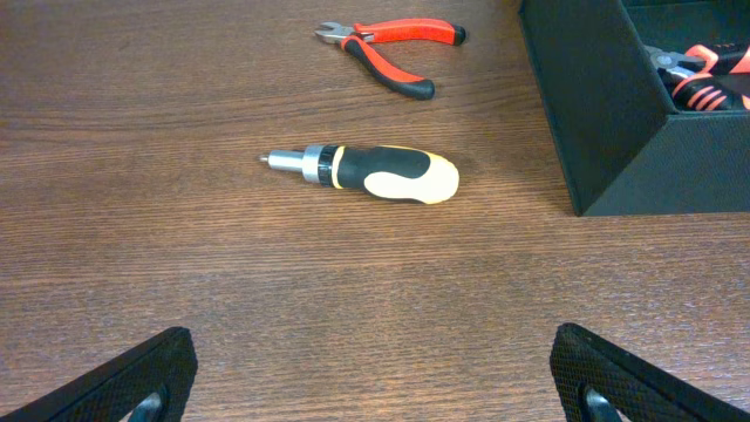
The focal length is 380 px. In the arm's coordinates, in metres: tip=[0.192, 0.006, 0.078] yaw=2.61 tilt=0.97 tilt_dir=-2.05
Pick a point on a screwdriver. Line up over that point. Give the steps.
Screwdriver: pixel (394, 171)
Where the gripper would land: (387, 383)
Offset right in the picture ≈ 0.005 m
Offset up in the picture ≈ 0.098 m
Picture right, in the arm's axes = (cos(yaw), sin(yaw)) = (cos(2.61), sin(2.61)) = (-0.862, 0.507)
Picture up, in the arm's axes = (-sin(yaw), cos(yaw)) = (-0.507, -0.862)
Move = offset right · picture right + offset up · picture up = 0.005 · (-0.862, 0.507) + 0.098 · (-0.507, -0.862) = (-0.054, -0.082) m
Target = tip + move = (0.192, 0.006) + (-0.054, -0.082) = (0.138, -0.076) m
Distance to move = √((-0.054)² + (-0.082)²) = 0.098 m
Already lined up (within 0.02 m)? 0.098 ≥ 0.02, so no
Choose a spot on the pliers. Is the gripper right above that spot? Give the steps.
Pliers: pixel (434, 29)
Where the gripper would land: (387, 383)
Offset right in the picture ≈ 0.035 m
Offset up in the picture ≈ 0.235 m
Picture right, in the arm's axes = (cos(yaw), sin(yaw)) = (cos(2.61), sin(2.61)) = (-0.862, 0.507)
Picture up, in the arm's axes = (-sin(yaw), cos(yaw)) = (-0.507, -0.862)
Move = offset right · picture right + offset up · picture up = 0.035 · (-0.862, 0.507) + 0.235 · (-0.507, -0.862) = (-0.149, -0.185) m
Target = tip + move = (0.192, 0.006) + (-0.149, -0.185) = (0.043, -0.179) m
Distance to move = √((-0.149)² + (-0.185)²) = 0.238 m
Lined up (within 0.02 m)? 0.238 ≥ 0.02, so no
